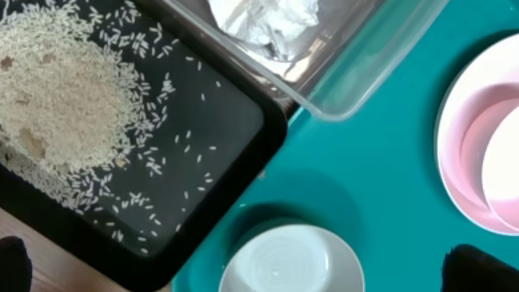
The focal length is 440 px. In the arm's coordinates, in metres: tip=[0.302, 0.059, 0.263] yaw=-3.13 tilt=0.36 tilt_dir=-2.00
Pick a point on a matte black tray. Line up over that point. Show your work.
Matte black tray: at (212, 115)
Where the gripper would land: (185, 108)
Offset right in the picture ≈ 0.022 m
Offset up in the picture ≈ -0.005 m
Picture right, in the arm's axes = (cos(yaw), sin(yaw)) = (cos(-3.13), sin(-3.13)) = (-1.000, -0.012)
Picture up, in the arm's axes = (-sin(yaw), cos(yaw)) = (0.012, -1.000)
Move = offset right · picture right + offset up · picture up = 0.022 · (-1.000, -0.012) + (-0.005) · (0.012, -1.000) = (-0.022, 0.005) m
New position = tip + move = (0.302, 0.059) + (-0.022, 0.005) = (0.280, 0.064) m
Distance to move = √((-0.022)² + 0.005²) = 0.023 m
Lined up to begin with (within 0.02 m)? 0.023 ≥ 0.02, so no
